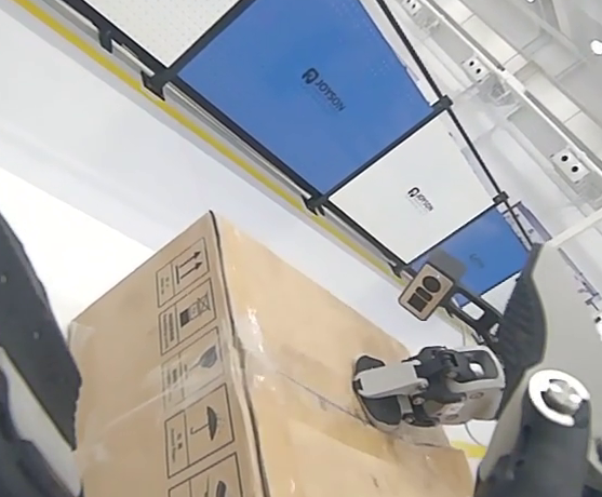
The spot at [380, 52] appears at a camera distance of 280.9 cm.
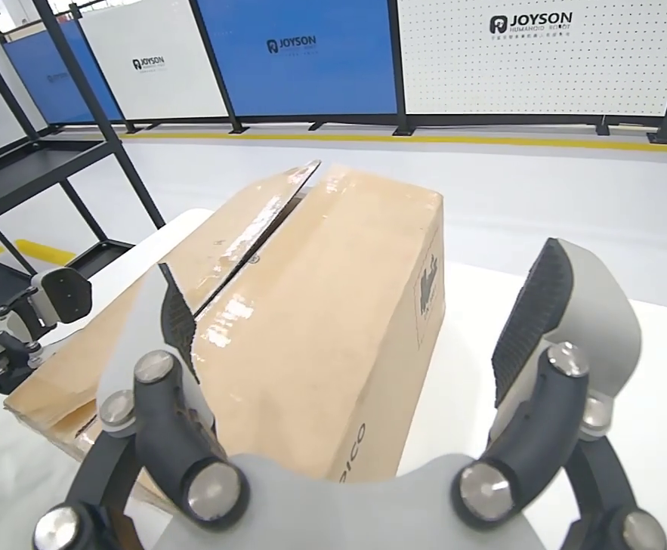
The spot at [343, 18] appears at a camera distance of 205.3 cm.
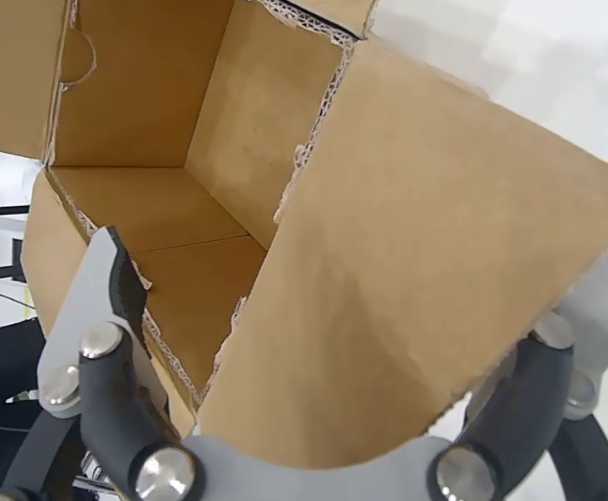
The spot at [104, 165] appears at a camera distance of 44.1 cm.
